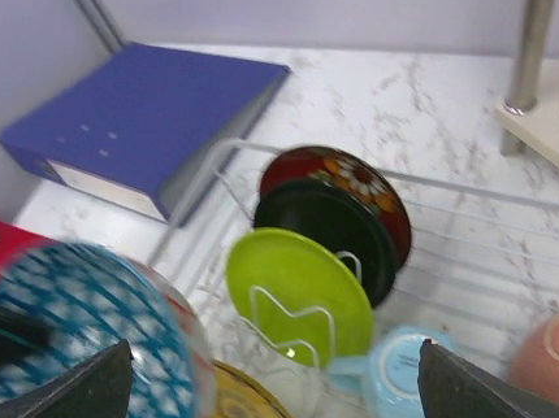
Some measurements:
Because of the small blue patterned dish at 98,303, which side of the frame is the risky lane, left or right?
left
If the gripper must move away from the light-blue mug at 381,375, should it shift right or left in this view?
left
